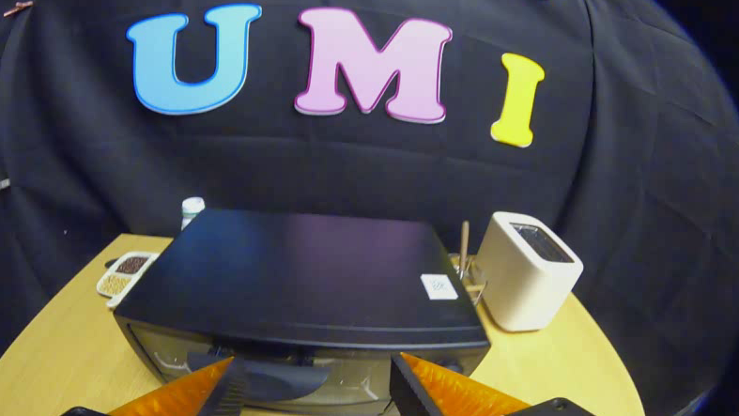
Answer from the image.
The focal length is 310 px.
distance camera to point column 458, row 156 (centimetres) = 82.4
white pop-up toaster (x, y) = column 530, row 269
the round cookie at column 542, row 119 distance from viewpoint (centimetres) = not visible
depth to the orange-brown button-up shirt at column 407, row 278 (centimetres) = not visible
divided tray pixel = column 125, row 272
